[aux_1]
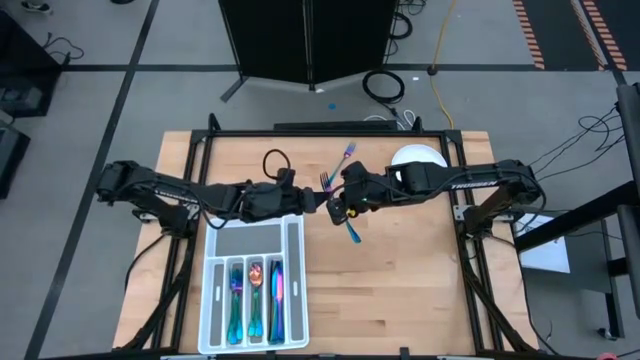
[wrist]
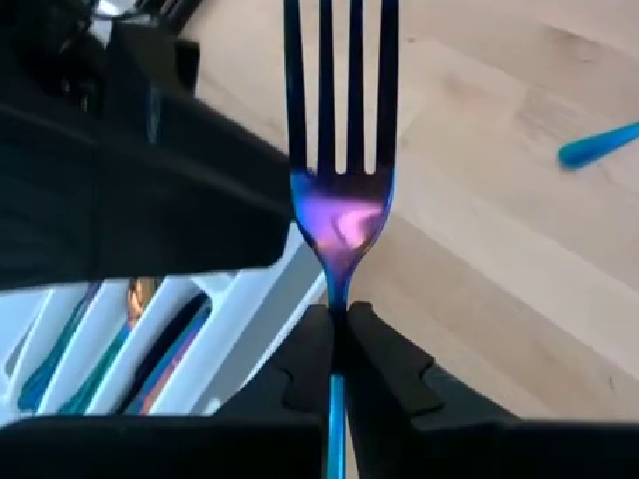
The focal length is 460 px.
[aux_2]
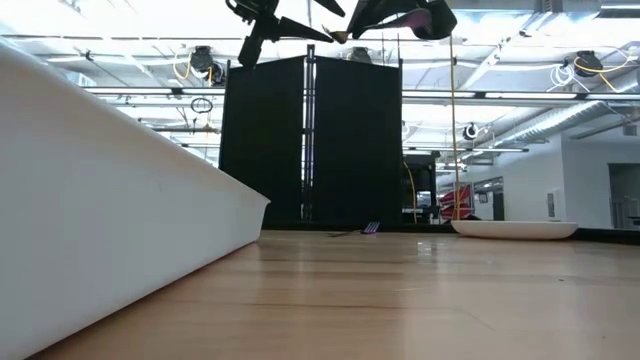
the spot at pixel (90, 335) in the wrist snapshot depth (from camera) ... 42.3 cm
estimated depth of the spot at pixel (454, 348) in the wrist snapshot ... 33.4 cm
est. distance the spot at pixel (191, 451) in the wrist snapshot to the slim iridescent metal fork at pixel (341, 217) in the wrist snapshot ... 7.5 cm
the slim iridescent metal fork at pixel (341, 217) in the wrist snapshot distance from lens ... 10.5 cm
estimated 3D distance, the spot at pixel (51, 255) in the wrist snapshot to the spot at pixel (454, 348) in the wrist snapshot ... 29.7 cm
